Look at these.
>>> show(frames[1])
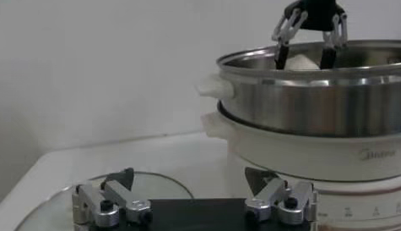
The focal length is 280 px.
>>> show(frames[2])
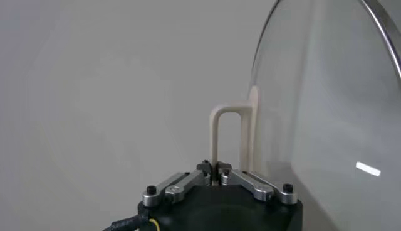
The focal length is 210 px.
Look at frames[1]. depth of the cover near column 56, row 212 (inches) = 17.5
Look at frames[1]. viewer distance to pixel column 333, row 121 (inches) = 12.0
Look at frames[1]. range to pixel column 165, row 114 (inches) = 28.6
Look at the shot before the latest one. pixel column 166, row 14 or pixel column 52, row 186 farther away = pixel column 166, row 14
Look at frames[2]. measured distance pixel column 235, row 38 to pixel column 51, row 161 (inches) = 22.3
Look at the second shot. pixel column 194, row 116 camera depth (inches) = 20.6
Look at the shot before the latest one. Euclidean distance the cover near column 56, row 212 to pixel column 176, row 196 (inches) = 7.9
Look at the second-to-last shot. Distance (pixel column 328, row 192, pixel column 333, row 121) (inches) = 3.3
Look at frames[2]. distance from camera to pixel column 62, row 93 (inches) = 20.0
